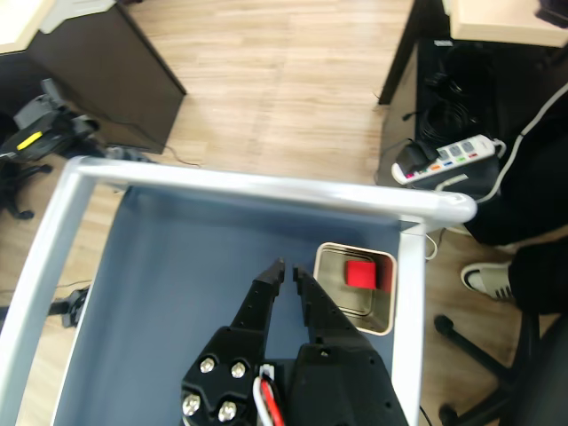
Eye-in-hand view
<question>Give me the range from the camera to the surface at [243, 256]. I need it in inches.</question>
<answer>~13.1in</answer>
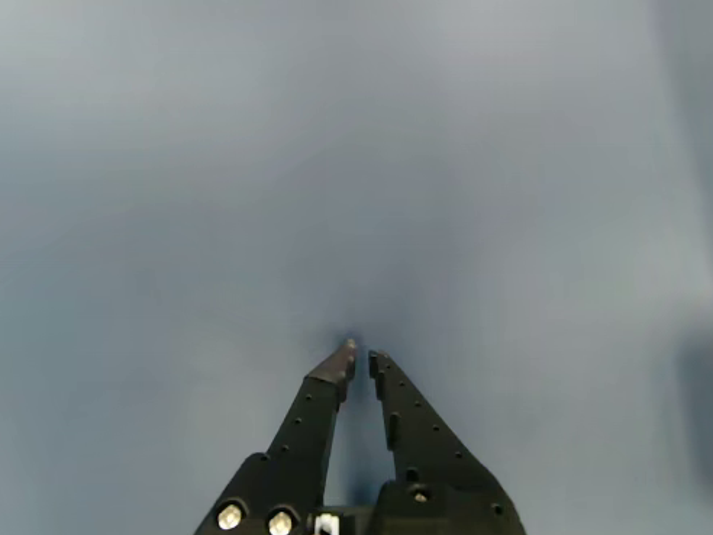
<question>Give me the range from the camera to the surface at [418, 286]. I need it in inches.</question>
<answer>~6.2in</answer>
